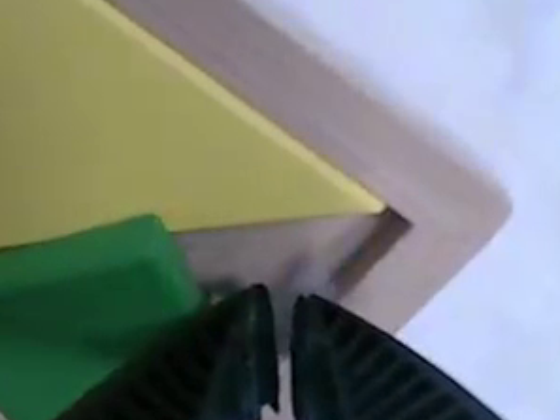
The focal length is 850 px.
How far off is pixel (17, 245) from whoever took this picture? [centimetres]
12.5
Please tell me the depth of pixel (289, 191) as seen from the camera. [centimetres]
11.8
Please compute the straight-line distance between pixel (17, 245) and pixel (289, 191). [centimetres]
4.0
Tell me the distance from the viewpoint to pixel (487, 155). [centimetres]
11.7
How far back from the lens is pixel (391, 213)? [centimetres]
12.3
